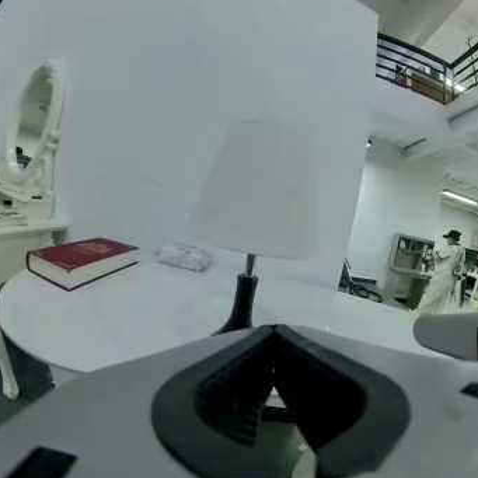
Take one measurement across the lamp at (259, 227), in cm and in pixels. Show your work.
Physical size: about 17.2 cm
Edges: (187, 227), (316, 227)
Size in the image = 316 - 187 = 129 px
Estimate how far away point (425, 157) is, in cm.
329.2
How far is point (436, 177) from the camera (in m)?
3.320
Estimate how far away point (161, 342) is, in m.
0.309
